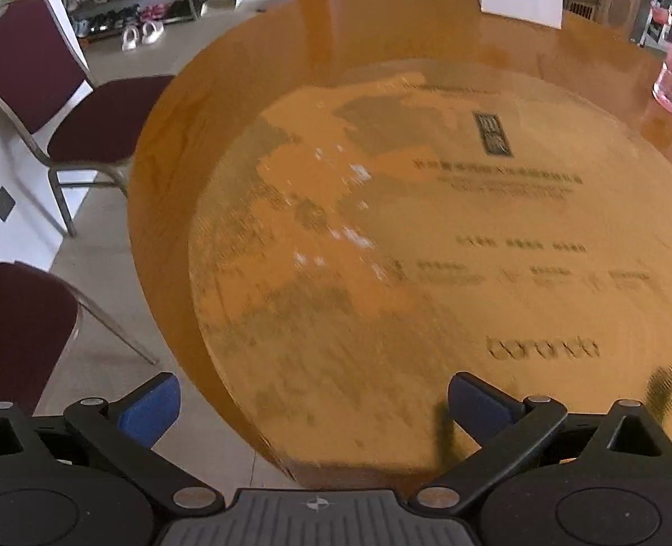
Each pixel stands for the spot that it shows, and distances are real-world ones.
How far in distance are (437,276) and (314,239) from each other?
6.5cm

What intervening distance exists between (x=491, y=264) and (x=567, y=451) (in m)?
0.129

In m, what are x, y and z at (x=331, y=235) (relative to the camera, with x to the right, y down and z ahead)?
(-0.002, -0.020, 0.217)

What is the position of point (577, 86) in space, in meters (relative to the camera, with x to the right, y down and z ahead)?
(0.352, -0.269, 0.486)

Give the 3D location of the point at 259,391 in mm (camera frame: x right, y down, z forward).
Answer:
(-32, 50, 170)

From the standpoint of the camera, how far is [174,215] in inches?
14.38

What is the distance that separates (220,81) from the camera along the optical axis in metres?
0.495

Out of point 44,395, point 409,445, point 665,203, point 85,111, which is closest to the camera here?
point 409,445

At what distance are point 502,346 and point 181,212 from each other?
305mm

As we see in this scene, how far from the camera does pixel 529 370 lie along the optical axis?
6.63 inches

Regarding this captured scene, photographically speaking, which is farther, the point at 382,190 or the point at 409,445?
the point at 382,190

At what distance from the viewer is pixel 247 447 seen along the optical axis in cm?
95.8

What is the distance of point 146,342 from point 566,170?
3.813ft

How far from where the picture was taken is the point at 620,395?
156 mm

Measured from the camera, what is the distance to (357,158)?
0.251 metres

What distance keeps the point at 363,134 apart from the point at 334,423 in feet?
0.610

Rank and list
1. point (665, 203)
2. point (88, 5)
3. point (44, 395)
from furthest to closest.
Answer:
point (88, 5), point (44, 395), point (665, 203)

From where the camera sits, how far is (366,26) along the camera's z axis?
0.571m

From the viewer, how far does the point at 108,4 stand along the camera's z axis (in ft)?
7.409

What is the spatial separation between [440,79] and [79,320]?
782 millimetres

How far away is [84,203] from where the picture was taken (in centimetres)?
142.8

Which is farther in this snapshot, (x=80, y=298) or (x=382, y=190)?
(x=80, y=298)

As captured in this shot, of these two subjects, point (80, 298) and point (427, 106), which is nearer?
point (427, 106)
